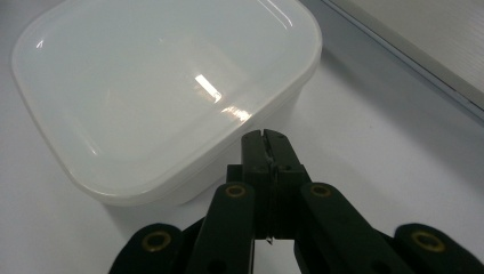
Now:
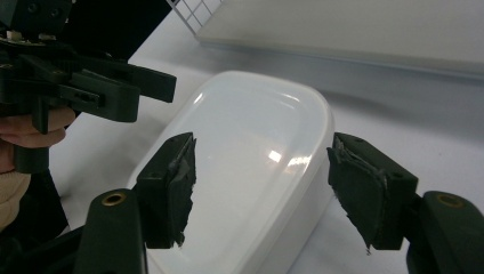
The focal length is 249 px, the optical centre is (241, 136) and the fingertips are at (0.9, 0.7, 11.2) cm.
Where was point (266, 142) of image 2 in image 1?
[225, 61]
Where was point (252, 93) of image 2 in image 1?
out of view
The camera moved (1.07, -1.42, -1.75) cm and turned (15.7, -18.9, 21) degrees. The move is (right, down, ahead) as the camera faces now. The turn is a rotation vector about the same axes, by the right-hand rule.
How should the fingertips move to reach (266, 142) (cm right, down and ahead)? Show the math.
Match in image 1: (225, 61)
Lens distortion: small
With the camera's turn undone = (225, 61) rotated by (-15.7, 18.9, -21) degrees = (293, 125)
Shift in x = 293 - 266 = 27 px
Pixels from centre = 293 - 241 = 52 px
Depth = (focal length * move right - pixels from centre * move ahead) / shift = (249 * 1.07 - 52 * (-1.75)) / 27 = (266.43 - (-91)) / 27 = 357.43 / 27 = 13.2 cm
Right of the camera = (x - centre x) * depth / focal length = (266 - 241) * 13.2 / 249 = 1.3 cm
Down from the camera = (y - centre y) * depth / focal length = (142 - 136) * 13.2 / 249 = 0.3 cm
From the fingertips = (right, down, depth) - fingertips = (1.3, 0.3, 13.2) - (0.9, 0.7, 11.2) = (0.4, -0.4, 2.0) cm
Is that point where the fingertips would close? no
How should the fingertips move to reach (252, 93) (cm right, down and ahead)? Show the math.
Match in image 1: out of view, so can't triangulate
Estimated depth: about 16.0 cm
Right of the camera = (x - centre x) * depth / focal length = (252 - 241) * 16.0 / 249 = 0.7 cm
Down from the camera = (y - centre y) * depth / focal length = (93 - 136) * 16.0 / 249 = -2.8 cm
From the fingertips = (right, down, depth) - fingertips = (0.7, -2.8, 16.0) - (0.9, 0.7, 11.2) = (-0.2, -3.5, 4.8) cm
Is that point where the fingertips would close? no
